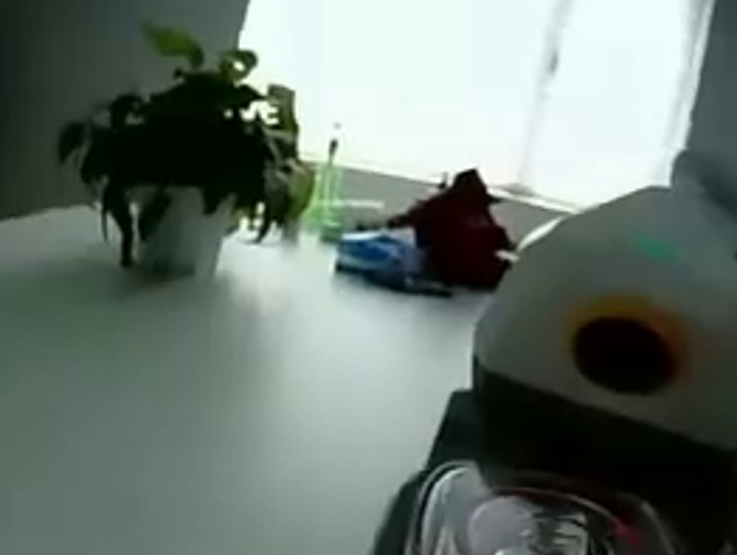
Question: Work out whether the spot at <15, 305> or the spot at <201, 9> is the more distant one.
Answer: The spot at <201, 9>.

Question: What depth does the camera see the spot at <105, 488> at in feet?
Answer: 1.1 feet.

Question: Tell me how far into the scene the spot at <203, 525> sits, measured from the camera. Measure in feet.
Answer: 1.0 feet.

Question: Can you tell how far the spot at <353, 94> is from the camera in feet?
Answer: 7.6 feet.

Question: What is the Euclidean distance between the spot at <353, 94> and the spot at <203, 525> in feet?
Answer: 7.2 feet.

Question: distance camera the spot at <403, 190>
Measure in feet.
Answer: 7.5 feet.

